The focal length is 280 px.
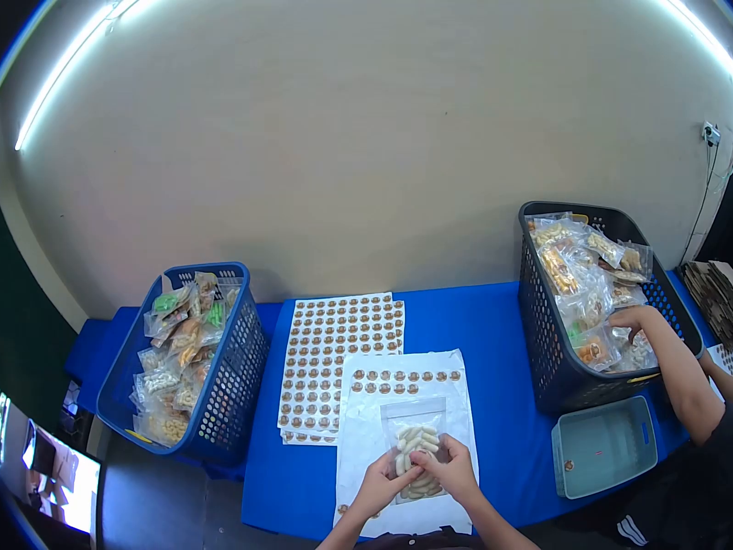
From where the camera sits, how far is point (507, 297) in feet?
2.893

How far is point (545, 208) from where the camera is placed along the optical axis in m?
0.678

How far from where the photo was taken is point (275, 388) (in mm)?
756

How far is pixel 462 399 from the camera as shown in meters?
0.672

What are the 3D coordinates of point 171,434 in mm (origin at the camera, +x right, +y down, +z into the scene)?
(-522, 409, 515)

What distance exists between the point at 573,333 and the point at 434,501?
48.7 centimetres

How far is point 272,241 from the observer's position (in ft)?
2.885

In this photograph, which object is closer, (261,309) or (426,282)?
(426,282)

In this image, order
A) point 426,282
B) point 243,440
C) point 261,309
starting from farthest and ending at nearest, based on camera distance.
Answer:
1. point 261,309
2. point 426,282
3. point 243,440

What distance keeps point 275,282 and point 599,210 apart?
115.0 cm

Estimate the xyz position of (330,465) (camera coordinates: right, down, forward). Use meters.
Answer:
(-0.099, 0.477, 0.586)

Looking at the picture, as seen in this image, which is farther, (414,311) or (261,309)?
(261,309)

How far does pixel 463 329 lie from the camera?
82.7cm

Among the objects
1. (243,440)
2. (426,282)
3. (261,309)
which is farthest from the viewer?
(261,309)

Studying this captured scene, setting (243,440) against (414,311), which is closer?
(243,440)

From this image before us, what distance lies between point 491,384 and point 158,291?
1107mm

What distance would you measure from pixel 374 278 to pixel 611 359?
2.354ft

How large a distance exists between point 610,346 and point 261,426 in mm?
905

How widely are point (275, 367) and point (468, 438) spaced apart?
1.961 ft

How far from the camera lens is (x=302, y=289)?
3.262 feet

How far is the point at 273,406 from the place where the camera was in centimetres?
71.3

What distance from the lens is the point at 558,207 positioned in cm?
67.4

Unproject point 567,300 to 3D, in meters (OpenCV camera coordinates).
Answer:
(0.445, 0.057, 0.507)
